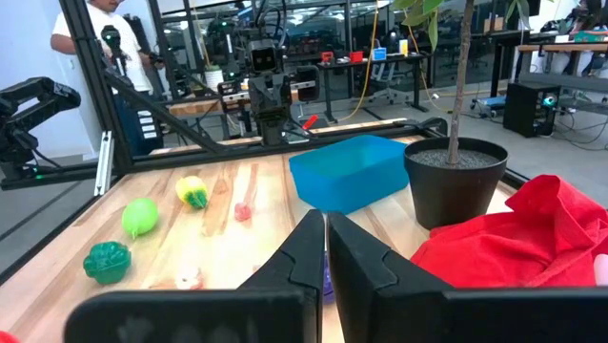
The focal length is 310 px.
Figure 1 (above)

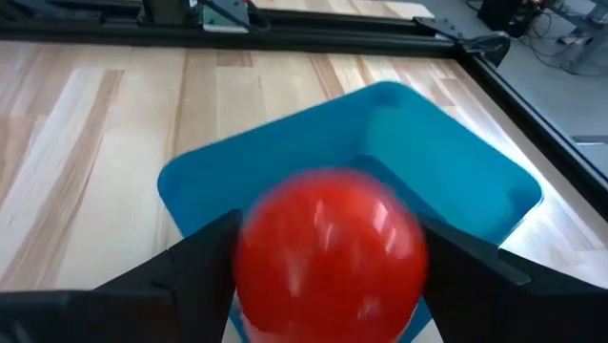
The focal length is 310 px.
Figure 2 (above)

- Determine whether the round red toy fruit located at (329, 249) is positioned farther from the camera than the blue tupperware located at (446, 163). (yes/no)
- No.
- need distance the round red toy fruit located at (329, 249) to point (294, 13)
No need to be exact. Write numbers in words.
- Thirty-nine centimetres.
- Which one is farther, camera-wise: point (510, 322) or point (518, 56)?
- Point (518, 56).
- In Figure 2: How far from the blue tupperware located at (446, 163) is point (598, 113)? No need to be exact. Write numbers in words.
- Two hundred seventy-eight centimetres.
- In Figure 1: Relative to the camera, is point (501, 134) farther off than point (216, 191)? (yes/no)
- Yes.
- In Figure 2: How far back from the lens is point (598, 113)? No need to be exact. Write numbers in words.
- Two hundred fifteen centimetres.
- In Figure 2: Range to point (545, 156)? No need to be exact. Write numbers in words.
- Thirty-one centimetres.
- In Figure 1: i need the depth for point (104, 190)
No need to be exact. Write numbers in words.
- Sixty-three centimetres.
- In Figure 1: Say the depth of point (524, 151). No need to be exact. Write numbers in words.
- Two hundred seventy-seven centimetres.
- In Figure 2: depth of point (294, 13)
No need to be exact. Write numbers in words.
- Thirty-nine centimetres.
